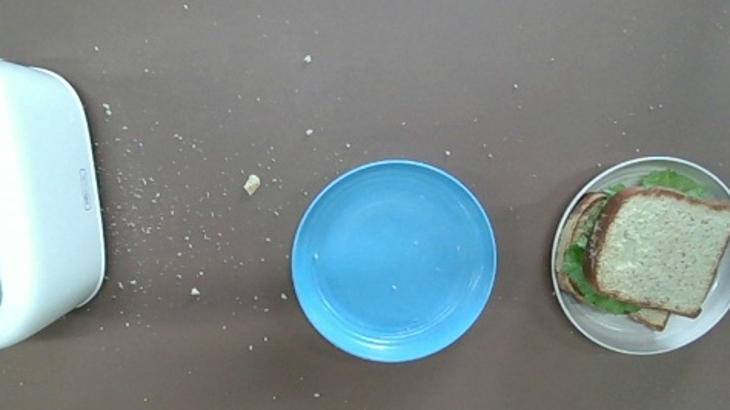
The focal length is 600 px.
**Question:** Across, is the blue plate near <395, 241> bigger than 9 cm? Yes or no?
**Answer:** yes

